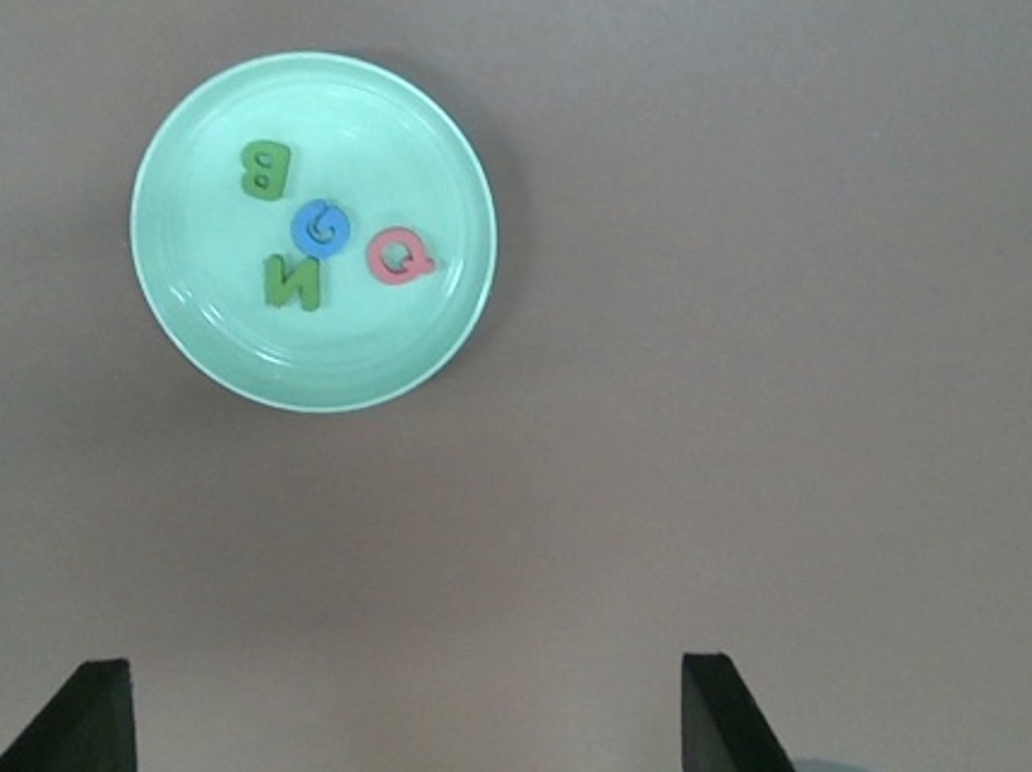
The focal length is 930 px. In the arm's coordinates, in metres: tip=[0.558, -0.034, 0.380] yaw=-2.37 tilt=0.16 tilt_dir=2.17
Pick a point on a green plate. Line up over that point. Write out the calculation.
Green plate: at (310, 200)
Going straight down, the gripper lands at: (461, 259)
Offset right in the image ~ -0.085 m
Offset up in the image ~ 0.033 m
Image right, in the arm's axes = (cos(yaw), sin(yaw)) = (cos(-2.37), sin(-2.37)) = (-0.717, -0.697)
Image up, in the arm's axes = (-sin(yaw), cos(yaw)) = (0.697, -0.717)
Move = offset right * image right + offset up * image up = -0.085 * (-0.717, -0.697) + 0.033 * (0.697, -0.717) = (0.084, 0.036) m
Target = tip + move = (0.558, -0.034) + (0.084, 0.036) = (0.642, 0.002) m
Length of the move = sqrt(0.084**2 + 0.036**2) = 0.091 m
Lined up before the move (within 0.02 m)? 0.091 >= 0.02, so no
